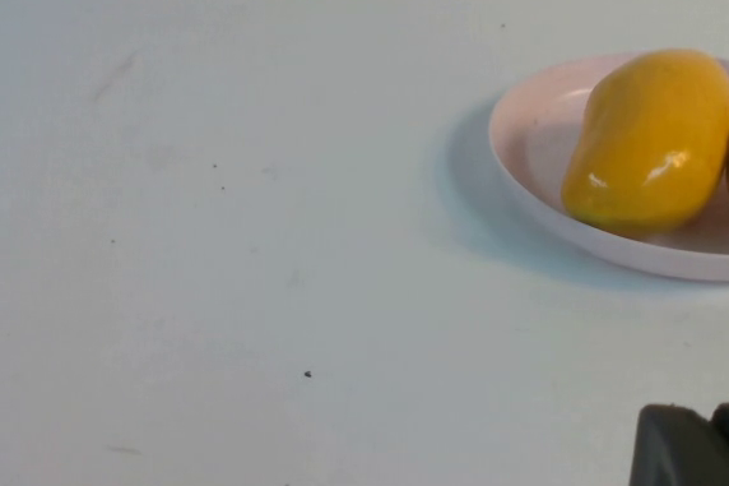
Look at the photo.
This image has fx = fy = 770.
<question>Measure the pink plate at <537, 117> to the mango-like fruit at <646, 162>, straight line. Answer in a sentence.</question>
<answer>It's about 11.4 centimeters.</answer>
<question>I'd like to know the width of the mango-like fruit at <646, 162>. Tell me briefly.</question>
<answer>Probably around 6.0 centimeters.</answer>
